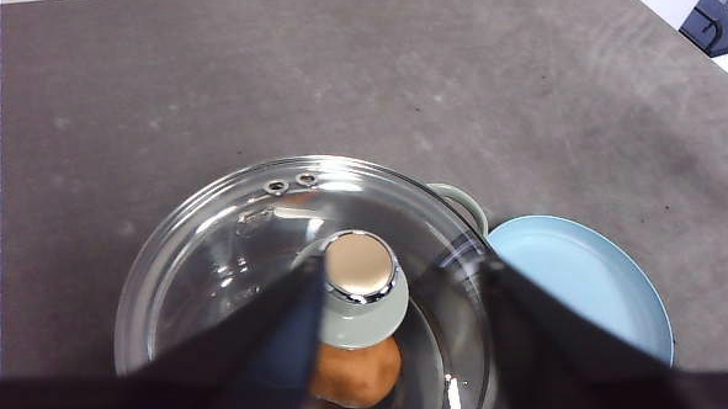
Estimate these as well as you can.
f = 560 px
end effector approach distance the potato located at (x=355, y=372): 16.3 cm.
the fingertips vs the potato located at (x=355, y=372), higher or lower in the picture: Higher.
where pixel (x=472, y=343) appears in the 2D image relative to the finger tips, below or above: Below.
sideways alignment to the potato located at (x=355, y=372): Left 3.0 cm.
